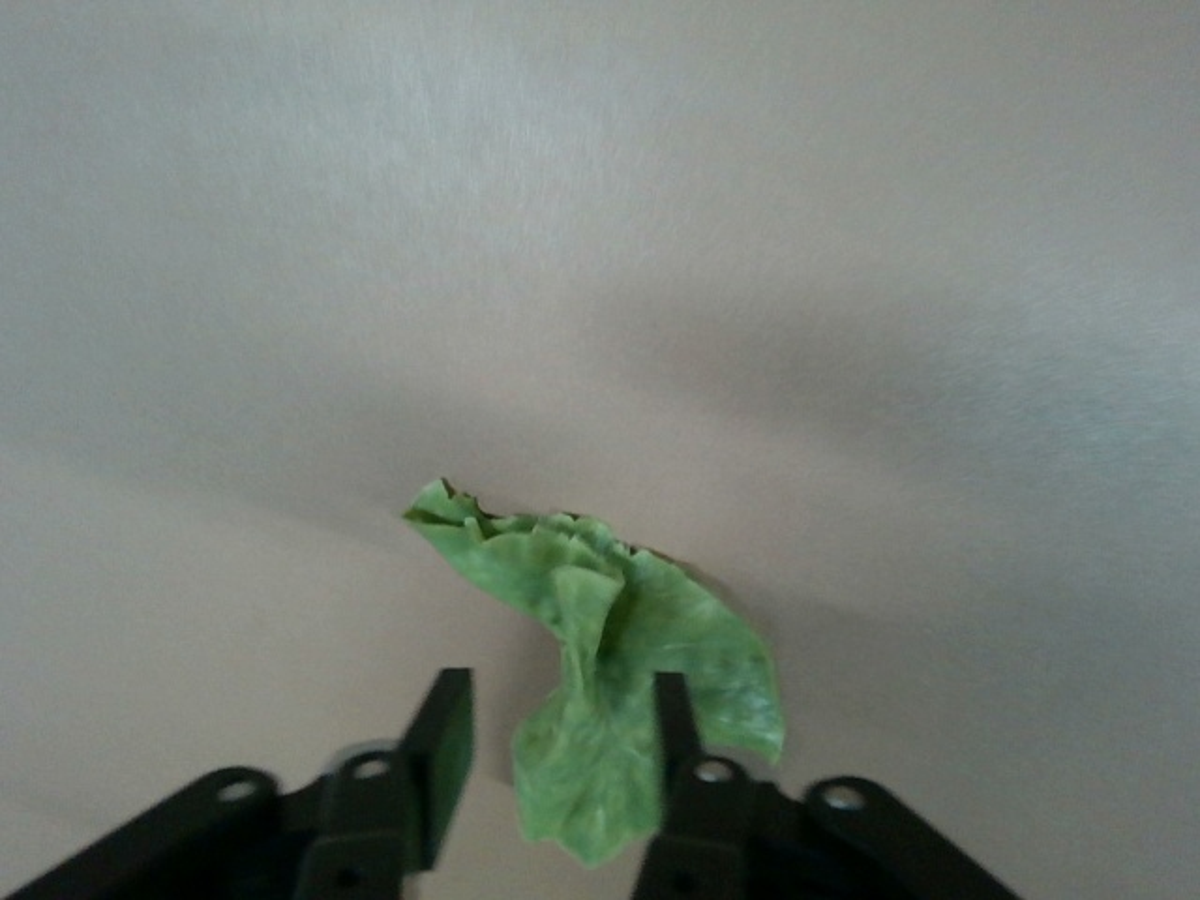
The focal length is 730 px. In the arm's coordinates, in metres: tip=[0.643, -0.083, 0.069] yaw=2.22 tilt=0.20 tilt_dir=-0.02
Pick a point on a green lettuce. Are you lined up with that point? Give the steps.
Green lettuce: at (627, 614)
Spot straight below the gripper: (594, 619)
Error right in the image ≈ 0.008 m
Error up in the image ≈ -0.004 m
Image right, in the arm's axes = (cos(yaw), sin(yaw)) = (cos(2.22), sin(2.22)) = (-0.605, 0.797)
Image up, in the arm's axes = (-sin(yaw), cos(yaw)) = (-0.797, -0.605)
Move = error right × image right + error up × image up = 0.008 × (-0.605, 0.797) + (-0.004) × (-0.797, -0.605) = (-0.002, 0.009) m
Target = tip + move = (0.643, -0.083) + (-0.002, 0.009) = (0.641, -0.074) m
Distance to move = √((-0.002)² + 0.009²) = 0.009 m
Lined up (within 0.02 m)? 0.009 < 0.02, so yes
